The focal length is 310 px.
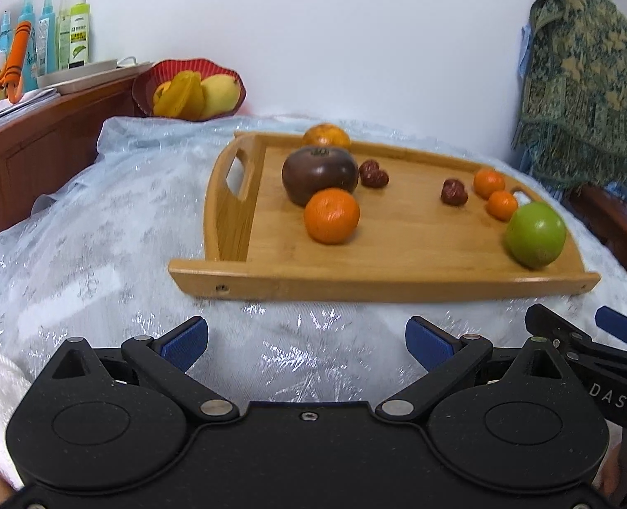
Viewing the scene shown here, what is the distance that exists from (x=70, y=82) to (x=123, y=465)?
1.727 ft

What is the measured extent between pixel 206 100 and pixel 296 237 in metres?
0.37

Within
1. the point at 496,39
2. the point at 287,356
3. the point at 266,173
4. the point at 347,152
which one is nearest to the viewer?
the point at 287,356

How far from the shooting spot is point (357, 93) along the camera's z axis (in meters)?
0.65

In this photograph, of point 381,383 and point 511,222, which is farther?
point 511,222

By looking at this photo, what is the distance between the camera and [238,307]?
185 mm

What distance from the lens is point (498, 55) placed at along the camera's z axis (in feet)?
1.86

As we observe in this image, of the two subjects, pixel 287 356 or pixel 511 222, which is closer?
pixel 287 356

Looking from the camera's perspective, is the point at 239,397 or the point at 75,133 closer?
the point at 239,397

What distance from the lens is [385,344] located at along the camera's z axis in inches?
7.04

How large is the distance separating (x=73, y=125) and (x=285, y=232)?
378mm

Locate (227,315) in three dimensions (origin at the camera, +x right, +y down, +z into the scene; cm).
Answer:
(-5.2, 3.7, 18.1)

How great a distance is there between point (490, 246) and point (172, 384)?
28.4 cm

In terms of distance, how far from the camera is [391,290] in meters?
0.19

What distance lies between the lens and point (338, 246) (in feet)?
0.77

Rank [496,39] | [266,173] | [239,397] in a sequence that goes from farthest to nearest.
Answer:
1. [496,39]
2. [266,173]
3. [239,397]

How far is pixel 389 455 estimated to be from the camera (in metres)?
0.05

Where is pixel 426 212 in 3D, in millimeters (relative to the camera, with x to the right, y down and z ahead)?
(113, -41, 292)

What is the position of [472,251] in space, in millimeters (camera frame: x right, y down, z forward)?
(141, -2, 251)

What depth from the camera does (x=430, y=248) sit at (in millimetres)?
245

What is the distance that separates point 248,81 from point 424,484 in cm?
74.6

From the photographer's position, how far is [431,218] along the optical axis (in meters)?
0.28

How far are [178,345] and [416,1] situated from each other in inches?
30.94
